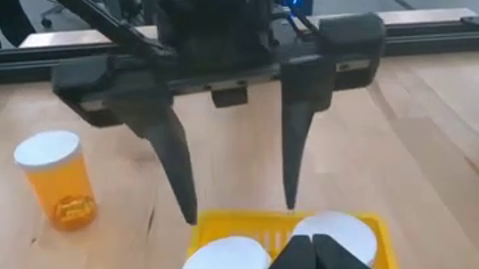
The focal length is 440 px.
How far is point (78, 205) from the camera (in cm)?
32.8
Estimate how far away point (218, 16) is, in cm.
21.7
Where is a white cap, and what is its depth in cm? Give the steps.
Pixel: (48, 149)
Opposite edges: (15, 155), (80, 144)
Size in the image = √((80 - 15)² + (155 - 144)²) = 66 px
Real size ≈ 4.3 cm
Distance = focal length · real size / size in the image = 440 · 4.3 / 66 = 28.7 cm
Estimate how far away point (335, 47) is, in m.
0.228
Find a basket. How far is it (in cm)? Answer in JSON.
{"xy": [264, 227], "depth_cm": 26.5}
